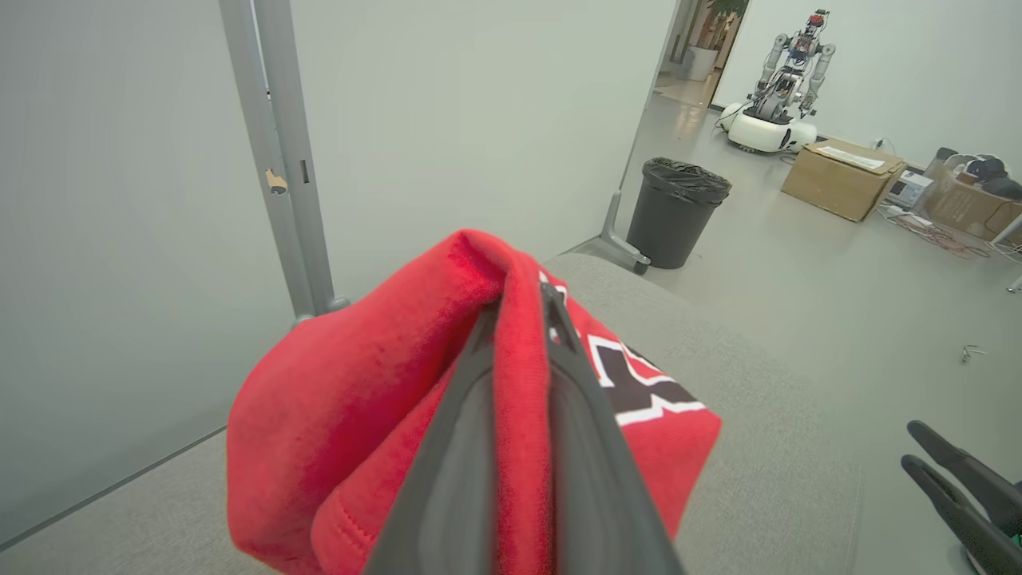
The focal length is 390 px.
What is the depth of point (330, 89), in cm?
52.9
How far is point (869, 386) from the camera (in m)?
1.112
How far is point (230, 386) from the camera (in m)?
0.626
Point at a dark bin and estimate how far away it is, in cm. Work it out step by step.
Location: (683, 192)
Edges: (647, 256), (693, 164)
Span in the image = √((693 - 647)² + (256 - 164)²) = 103 px
True span ≈ 35.0 cm
Depth = focal length · true span / span in the image = 390 · 35.0 / 103 = 132.5 cm
